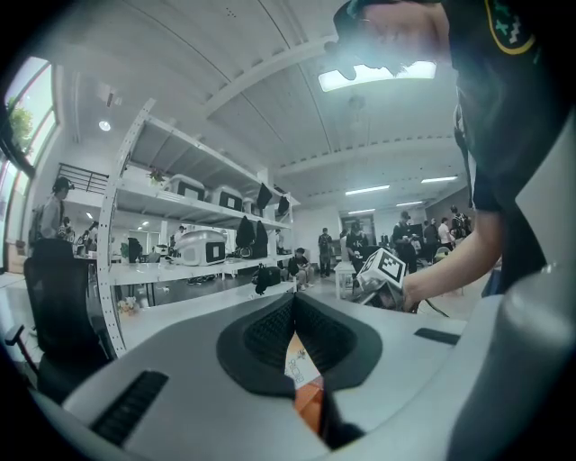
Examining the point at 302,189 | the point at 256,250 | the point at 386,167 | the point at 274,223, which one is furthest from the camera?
the point at 302,189

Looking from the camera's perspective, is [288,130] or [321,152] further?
[321,152]

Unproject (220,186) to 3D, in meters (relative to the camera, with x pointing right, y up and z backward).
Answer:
(-0.582, 0.349, -1.058)

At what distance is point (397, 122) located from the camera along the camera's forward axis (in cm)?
150.3

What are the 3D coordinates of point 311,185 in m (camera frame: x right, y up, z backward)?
(0.654, 1.259, -3.857)

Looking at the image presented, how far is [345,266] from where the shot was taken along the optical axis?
2088 mm

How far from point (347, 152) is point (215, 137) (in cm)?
232.0

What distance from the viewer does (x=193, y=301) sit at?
1.048 meters

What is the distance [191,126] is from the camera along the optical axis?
1249 millimetres

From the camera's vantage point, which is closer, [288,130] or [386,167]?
[288,130]

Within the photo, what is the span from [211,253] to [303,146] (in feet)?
7.568

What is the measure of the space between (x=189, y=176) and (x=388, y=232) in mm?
6944

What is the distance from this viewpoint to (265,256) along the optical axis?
1.563 metres

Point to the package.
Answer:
[297,365]

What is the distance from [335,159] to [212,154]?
7.619 ft

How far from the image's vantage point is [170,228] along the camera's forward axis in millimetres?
4724

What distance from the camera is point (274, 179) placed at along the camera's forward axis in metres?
3.156

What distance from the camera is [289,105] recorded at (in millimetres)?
1422

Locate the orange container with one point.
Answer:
[312,408]
